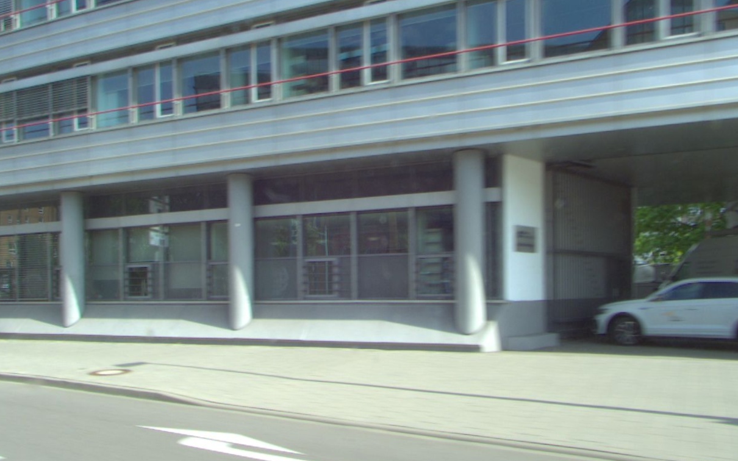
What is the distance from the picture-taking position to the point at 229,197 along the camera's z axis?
16029 mm

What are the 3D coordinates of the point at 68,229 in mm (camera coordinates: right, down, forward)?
(-8990, -47, 17495)

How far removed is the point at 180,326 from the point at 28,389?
6.54 m

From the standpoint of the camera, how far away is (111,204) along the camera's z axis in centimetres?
1812

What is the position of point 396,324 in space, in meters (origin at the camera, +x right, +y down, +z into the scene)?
(0.63, 2.11, 13.95)

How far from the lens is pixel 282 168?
598 inches

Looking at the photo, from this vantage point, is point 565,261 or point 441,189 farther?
point 565,261

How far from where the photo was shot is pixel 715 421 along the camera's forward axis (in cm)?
705

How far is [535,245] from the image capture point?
1470 centimetres

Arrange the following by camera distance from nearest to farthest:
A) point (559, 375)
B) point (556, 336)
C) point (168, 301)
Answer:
point (559, 375), point (556, 336), point (168, 301)

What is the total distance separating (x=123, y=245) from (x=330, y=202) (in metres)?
6.95

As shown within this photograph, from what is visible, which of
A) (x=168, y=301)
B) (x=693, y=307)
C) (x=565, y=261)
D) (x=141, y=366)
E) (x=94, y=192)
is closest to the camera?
(x=141, y=366)

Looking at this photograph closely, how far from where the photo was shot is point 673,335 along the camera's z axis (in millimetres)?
13428

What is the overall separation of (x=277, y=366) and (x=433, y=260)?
5447 millimetres

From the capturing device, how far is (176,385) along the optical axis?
9205 millimetres

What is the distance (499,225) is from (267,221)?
646 cm

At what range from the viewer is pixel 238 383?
9.46 metres

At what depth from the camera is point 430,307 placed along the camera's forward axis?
1407 centimetres

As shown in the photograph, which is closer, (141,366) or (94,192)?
(141,366)

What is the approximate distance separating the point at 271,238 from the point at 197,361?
813cm

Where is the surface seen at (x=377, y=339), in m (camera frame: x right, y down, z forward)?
(0.19, 2.42, 13.73)

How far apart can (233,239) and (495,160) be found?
6.75 metres

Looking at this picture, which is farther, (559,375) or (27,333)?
(27,333)
